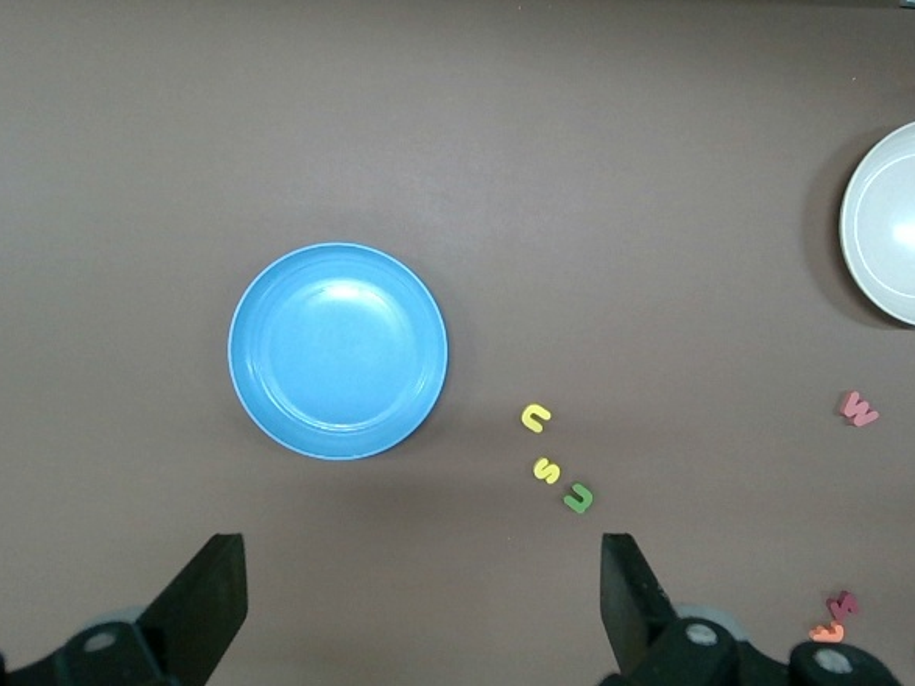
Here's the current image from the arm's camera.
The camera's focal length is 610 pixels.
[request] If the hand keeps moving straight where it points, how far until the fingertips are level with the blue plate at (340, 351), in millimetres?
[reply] Estimated 403 millimetres.
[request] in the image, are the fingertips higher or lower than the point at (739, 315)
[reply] The fingertips are lower in the image.
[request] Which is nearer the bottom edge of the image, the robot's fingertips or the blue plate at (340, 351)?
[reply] The robot's fingertips are nearer the bottom of the image than the blue plate at (340, 351).
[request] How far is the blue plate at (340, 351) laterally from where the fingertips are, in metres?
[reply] About 0.105 metres to the left.
